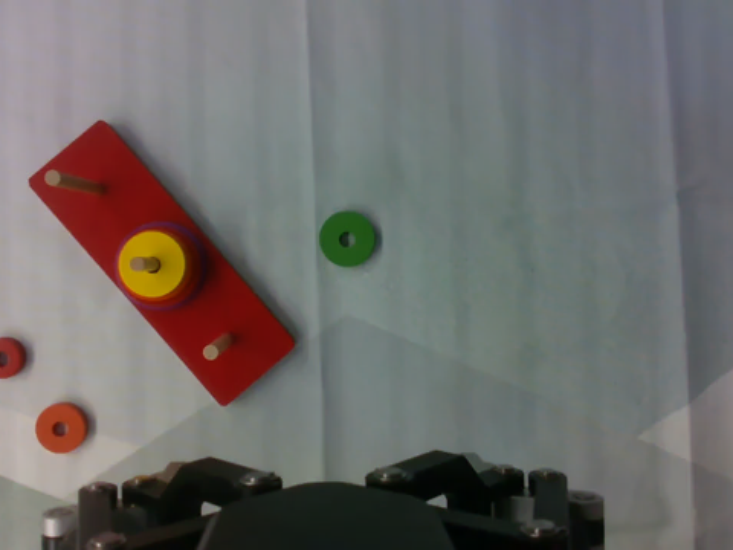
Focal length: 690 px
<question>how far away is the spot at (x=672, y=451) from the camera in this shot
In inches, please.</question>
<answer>~17.2 in.</answer>
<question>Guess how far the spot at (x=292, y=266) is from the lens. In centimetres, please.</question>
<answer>~41.9 cm.</answer>
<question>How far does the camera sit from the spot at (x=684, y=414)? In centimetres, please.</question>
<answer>~43.6 cm.</answer>
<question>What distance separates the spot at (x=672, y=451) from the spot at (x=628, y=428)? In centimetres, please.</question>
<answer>~3.1 cm.</answer>
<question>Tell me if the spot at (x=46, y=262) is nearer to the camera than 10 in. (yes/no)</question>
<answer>No.</answer>
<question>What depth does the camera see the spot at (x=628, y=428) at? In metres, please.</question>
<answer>~0.434 m.</answer>
